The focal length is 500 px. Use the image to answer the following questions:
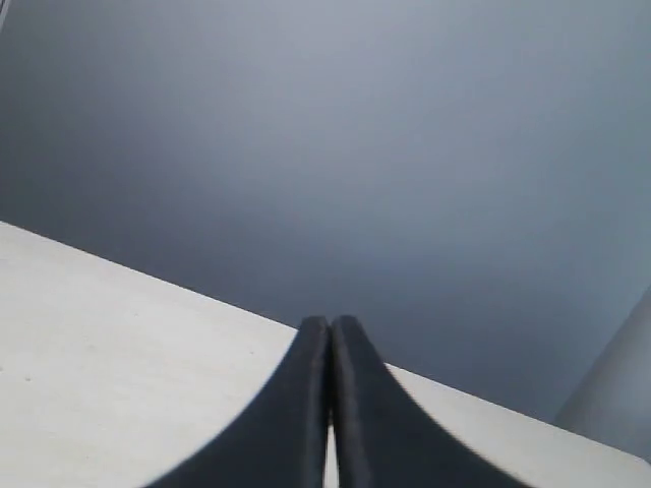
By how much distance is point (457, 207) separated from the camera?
1069 mm

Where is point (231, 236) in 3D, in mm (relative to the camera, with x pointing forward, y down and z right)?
(984, 30, -183)

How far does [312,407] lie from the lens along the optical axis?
78 mm

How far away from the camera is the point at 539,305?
118.6cm

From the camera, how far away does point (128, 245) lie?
0.951 m

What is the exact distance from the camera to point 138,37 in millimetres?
864

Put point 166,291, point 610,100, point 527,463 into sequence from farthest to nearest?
point 610,100 → point 527,463 → point 166,291

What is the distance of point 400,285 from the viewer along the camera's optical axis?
1.091m

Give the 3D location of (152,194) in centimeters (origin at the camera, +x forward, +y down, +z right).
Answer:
(93.1, -4.9, -32.0)

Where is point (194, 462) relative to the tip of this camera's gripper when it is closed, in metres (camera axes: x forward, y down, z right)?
(-0.056, -0.002, -0.018)

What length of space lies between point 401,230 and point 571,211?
0.396 m

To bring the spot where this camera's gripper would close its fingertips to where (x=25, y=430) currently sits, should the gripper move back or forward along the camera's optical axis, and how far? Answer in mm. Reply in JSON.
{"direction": "forward", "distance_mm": 254}

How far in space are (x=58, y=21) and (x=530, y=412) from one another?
1348 mm

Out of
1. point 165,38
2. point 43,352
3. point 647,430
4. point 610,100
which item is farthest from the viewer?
point 647,430

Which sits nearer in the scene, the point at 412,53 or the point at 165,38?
the point at 165,38

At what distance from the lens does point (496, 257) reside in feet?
3.683

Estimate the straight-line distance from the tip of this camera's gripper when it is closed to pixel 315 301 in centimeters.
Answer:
95.0

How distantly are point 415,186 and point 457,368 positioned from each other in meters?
0.467

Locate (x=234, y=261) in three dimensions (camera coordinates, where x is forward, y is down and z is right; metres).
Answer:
(0.999, 0.081, -0.180)

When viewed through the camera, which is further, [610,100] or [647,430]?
[647,430]

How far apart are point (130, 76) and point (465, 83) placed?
2.059ft

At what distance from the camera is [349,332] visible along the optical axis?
10.5 centimetres

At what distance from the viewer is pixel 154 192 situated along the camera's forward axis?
93.1cm

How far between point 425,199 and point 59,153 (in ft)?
2.292

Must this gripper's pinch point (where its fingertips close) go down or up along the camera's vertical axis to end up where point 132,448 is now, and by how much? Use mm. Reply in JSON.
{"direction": "down", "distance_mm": 151}

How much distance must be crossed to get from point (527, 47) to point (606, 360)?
833 mm

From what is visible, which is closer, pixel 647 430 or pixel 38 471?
pixel 38 471
